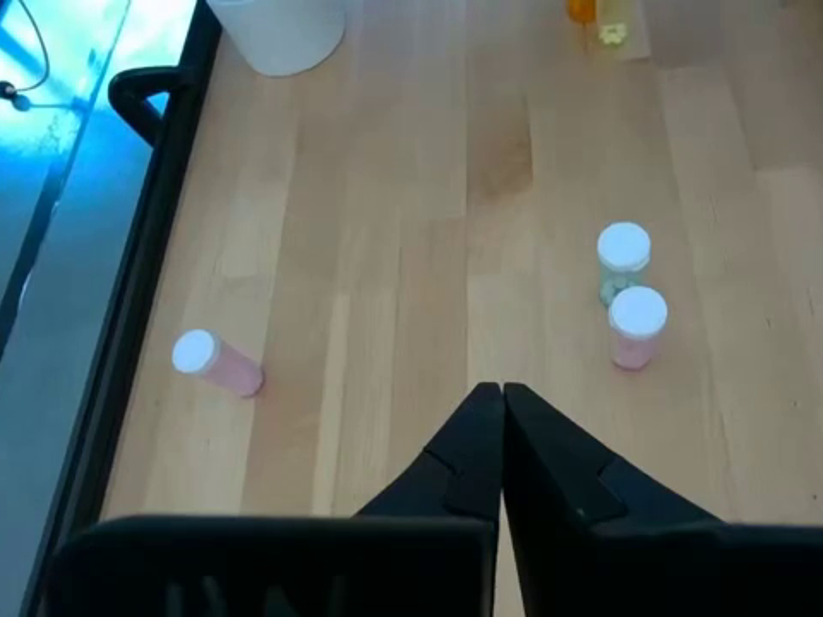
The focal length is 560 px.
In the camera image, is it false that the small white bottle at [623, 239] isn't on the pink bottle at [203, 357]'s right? Yes.
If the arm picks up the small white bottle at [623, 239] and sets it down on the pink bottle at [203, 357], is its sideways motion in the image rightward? No.
